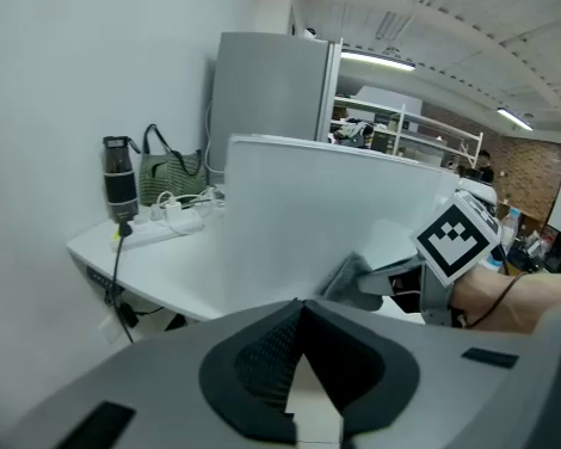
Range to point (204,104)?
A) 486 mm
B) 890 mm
B
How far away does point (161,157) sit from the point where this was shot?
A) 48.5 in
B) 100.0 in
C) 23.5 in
C
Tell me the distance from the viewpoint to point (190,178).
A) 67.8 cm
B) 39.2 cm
A
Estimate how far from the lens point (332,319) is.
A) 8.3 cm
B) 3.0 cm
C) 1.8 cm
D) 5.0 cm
A
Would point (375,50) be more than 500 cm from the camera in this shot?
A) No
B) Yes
A
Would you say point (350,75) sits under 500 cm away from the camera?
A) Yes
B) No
A
